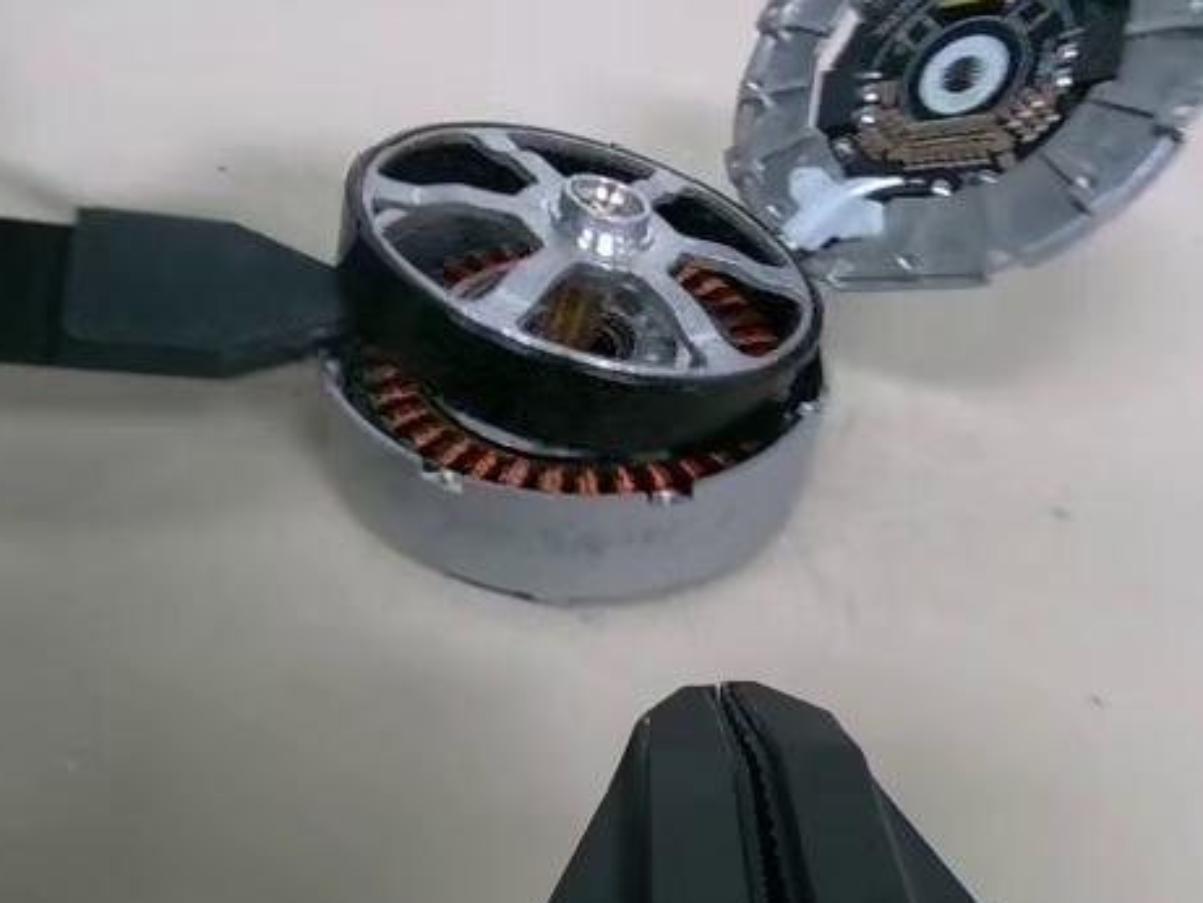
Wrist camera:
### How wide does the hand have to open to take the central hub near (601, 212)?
1.7 centimetres

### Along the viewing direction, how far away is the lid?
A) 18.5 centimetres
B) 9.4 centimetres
A) 18.5 centimetres

